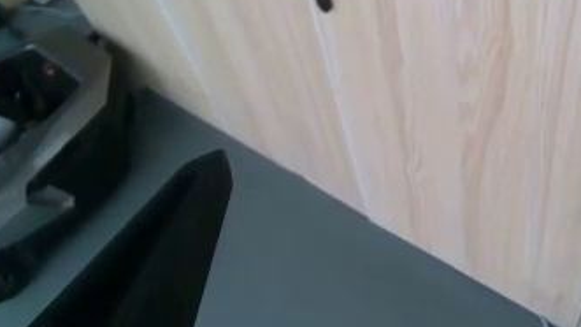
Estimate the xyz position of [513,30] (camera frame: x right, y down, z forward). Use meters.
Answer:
(0.224, -0.134, 0.555)

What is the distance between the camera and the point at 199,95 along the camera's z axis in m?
1.287

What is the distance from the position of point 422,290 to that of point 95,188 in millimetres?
735

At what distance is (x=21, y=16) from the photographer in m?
1.942

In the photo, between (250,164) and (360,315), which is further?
(250,164)

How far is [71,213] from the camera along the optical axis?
128.9 centimetres

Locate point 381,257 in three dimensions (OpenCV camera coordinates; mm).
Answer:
(189, 195, 1169)

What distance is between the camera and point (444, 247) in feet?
3.205

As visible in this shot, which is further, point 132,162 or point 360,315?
point 132,162

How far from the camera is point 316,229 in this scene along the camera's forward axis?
1.247 meters

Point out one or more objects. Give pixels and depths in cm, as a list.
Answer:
- wooden cabinet (504, 92): 62.0 cm

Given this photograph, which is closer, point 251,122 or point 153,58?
point 251,122

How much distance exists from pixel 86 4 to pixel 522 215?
104.4cm

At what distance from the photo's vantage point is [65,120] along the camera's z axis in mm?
1261

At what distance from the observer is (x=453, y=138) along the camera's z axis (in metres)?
0.743

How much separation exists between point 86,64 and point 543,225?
103.8cm

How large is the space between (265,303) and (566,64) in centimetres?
79.7

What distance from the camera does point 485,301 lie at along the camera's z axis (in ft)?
3.457
